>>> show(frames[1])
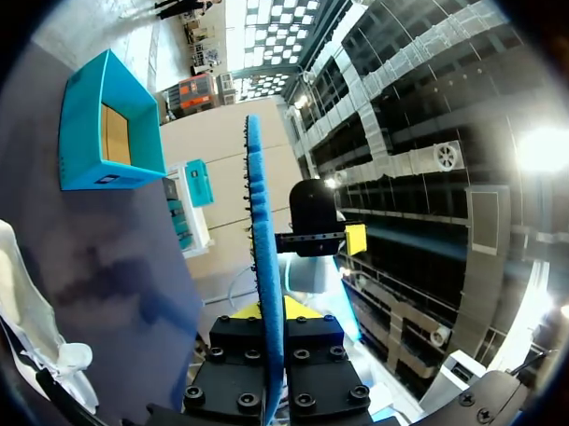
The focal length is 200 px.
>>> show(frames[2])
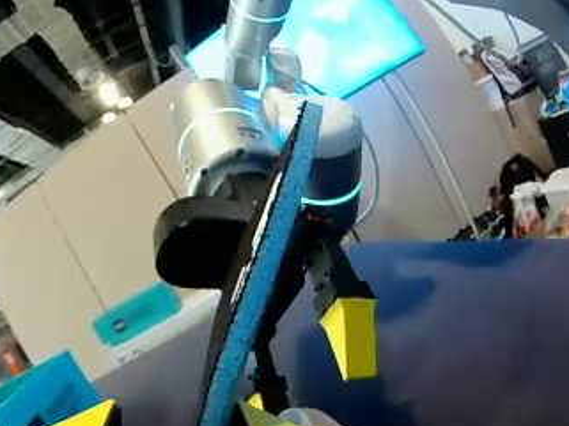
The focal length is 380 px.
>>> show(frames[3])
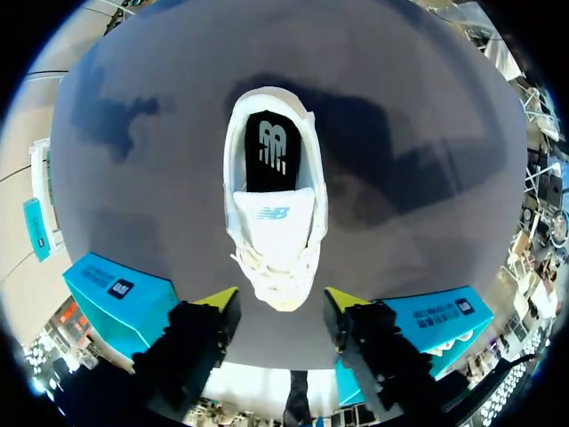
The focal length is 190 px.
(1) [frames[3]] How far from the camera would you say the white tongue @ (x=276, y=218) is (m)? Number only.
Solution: 0.16
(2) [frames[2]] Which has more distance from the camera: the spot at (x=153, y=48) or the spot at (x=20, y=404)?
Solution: spot at (x=153, y=48)
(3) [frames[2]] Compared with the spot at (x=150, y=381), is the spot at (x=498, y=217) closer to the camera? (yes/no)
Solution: No.
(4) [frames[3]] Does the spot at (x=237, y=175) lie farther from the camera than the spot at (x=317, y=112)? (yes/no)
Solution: No.
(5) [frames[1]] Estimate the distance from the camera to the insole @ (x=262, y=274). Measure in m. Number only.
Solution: 0.08
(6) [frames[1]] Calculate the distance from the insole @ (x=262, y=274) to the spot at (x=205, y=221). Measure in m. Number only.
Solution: 2.21
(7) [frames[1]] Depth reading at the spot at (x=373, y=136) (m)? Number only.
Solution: 4.57
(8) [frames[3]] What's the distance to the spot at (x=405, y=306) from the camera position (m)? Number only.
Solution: 0.29
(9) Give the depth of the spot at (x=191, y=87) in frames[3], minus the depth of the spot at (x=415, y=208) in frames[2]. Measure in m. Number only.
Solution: -2.28
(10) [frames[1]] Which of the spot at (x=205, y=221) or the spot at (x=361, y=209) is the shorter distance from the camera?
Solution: spot at (x=205, y=221)
